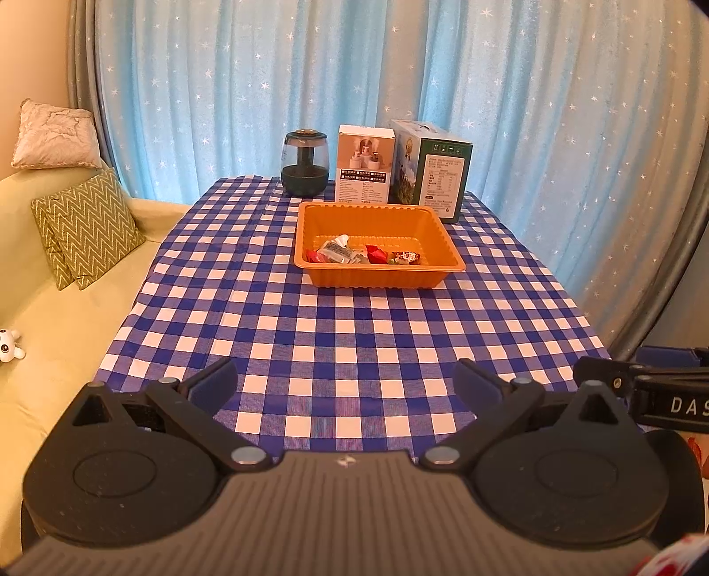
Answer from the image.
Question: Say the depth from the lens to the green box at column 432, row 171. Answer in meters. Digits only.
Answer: 0.69

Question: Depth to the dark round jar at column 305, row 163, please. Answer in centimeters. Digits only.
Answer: 82

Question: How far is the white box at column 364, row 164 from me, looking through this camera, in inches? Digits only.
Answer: 30

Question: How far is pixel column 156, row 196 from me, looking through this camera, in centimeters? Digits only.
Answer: 132

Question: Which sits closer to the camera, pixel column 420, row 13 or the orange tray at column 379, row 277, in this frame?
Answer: orange tray at column 379, row 277

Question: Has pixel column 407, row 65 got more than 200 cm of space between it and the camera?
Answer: Nope.

